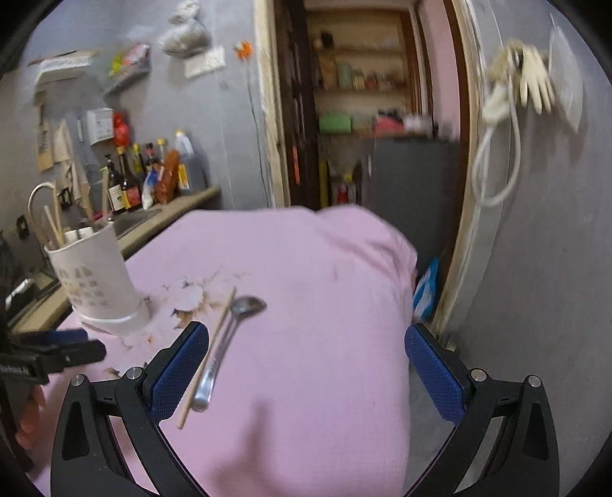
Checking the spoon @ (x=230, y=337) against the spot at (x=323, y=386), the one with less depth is the spot at (x=323, y=386).
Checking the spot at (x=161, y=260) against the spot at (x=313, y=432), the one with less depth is the spot at (x=313, y=432).
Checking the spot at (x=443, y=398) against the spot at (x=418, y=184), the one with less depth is the spot at (x=443, y=398).
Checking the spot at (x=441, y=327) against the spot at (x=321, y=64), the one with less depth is the spot at (x=441, y=327).
